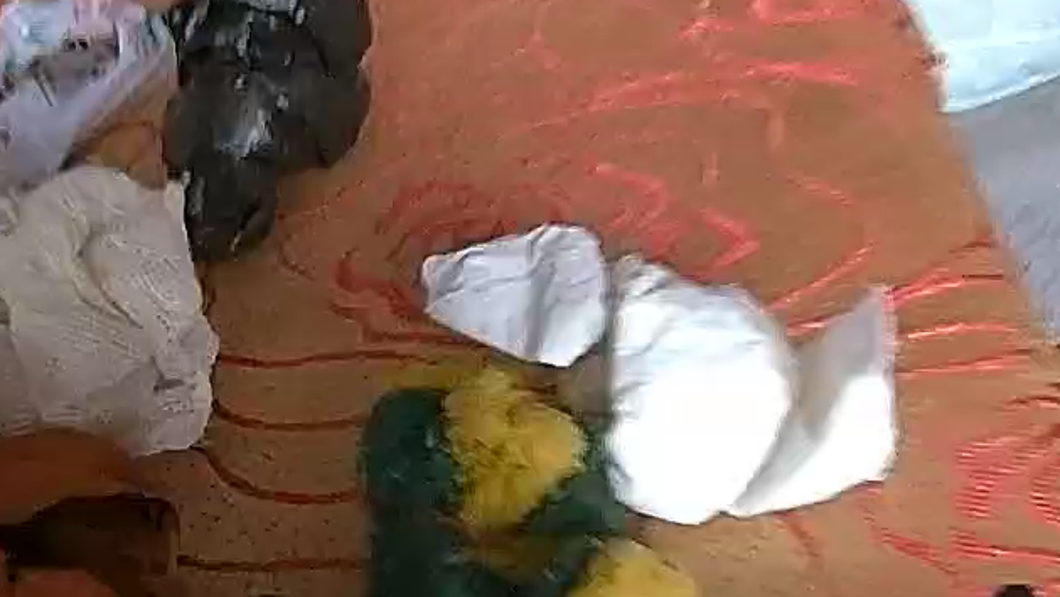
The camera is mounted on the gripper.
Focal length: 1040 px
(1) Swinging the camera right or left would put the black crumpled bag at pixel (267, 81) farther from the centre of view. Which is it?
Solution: right
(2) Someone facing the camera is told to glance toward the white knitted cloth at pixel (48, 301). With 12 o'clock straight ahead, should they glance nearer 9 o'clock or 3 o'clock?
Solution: 3 o'clock
